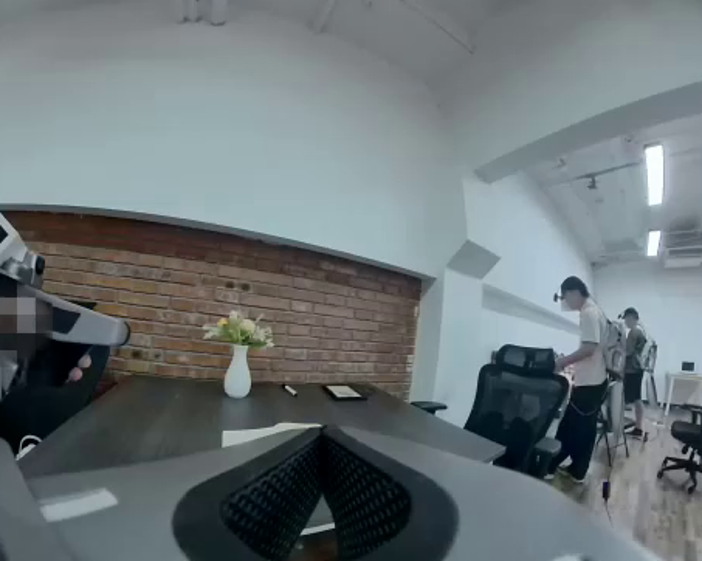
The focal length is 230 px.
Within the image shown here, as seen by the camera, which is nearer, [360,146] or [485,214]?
[360,146]

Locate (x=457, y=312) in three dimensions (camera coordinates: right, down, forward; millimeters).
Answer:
(678, 188, 1419)

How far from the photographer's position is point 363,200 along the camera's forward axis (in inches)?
48.04

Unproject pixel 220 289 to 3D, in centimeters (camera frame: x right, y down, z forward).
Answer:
(-58.6, 2.7, 96.0)

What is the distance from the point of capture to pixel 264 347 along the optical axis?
102.0 cm

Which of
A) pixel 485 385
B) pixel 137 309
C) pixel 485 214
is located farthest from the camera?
pixel 485 214

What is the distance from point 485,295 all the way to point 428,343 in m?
0.86

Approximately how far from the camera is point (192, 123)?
33.27 inches

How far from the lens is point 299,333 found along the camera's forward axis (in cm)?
111.4

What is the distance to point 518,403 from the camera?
105.3 cm

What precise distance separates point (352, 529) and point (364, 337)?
1250 millimetres

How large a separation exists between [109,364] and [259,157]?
3.801 ft

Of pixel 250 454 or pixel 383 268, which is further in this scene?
pixel 383 268

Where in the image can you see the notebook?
(271,433)

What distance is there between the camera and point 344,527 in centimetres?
6.8

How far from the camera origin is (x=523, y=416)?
3.258ft

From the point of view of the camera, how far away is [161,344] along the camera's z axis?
796 millimetres

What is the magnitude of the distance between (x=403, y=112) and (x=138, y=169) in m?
1.64
